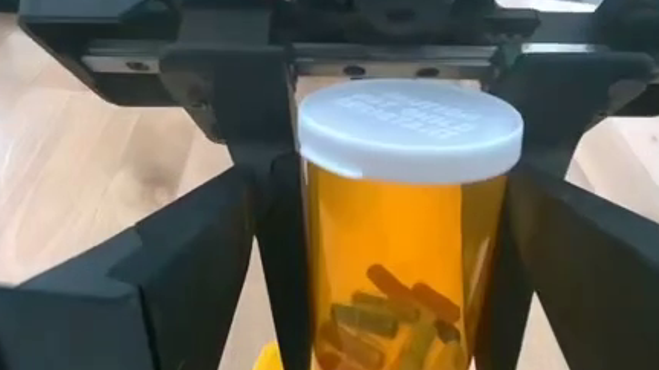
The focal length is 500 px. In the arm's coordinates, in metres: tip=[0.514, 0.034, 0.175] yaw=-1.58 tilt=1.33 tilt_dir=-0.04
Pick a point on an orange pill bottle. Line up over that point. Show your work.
Orange pill bottle: at (402, 256)
Where the gripper would land: (385, 201)
Error right in the picture ~ 0.000 m
Error up in the picture ~ -0.020 m
Picture right, in the arm's axes = (cos(yaw), sin(yaw)) = (cos(-1.58), sin(-1.58)) = (-0.009, -1.000)
Picture up, in the arm's axes = (-sin(yaw), cos(yaw)) = (1.000, -0.009)
Move = error right * picture right + error up * picture up = 0.000 * (-0.009, -1.000) + (-0.020) * (1.000, -0.009) = (-0.020, 0.000) m
New position = tip + move = (0.514, 0.034) + (-0.020, 0.000) = (0.494, 0.034) m
Length of the move = sqrt((-0.020)**2 + 0.000**2) = 0.02000 m
Lined up to begin with (within 0.02 m)? 0.02000 >= 0.02, so no
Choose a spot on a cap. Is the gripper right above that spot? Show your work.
Cap: at (410, 130)
Where the gripper would land: (385, 201)
Error right in the picture ~ 0.000 m
Error up in the picture ~ -0.007 m (measured parallel to the ground, though from here the point appears above the landing spot)
Picture right, in the arm's axes = (cos(yaw), sin(yaw)) = (cos(-1.58), sin(-1.58)) = (-0.009, -1.000)
Picture up, in the arm's axes = (-sin(yaw), cos(yaw)) = (1.000, -0.009)
Move = error right * picture right + error up * picture up = 0.000 * (-0.009, -1.000) + (-0.007) * (1.000, -0.009) = (-0.007, 0.000) m
New position = tip + move = (0.514, 0.034) + (-0.007, 0.000) = (0.507, 0.034) m
Length of the move = sqrt((-0.007)**2 + 0.000**2) = 0.007 m
Lined up (within 0.02 m)? 0.007 < 0.02, so yes
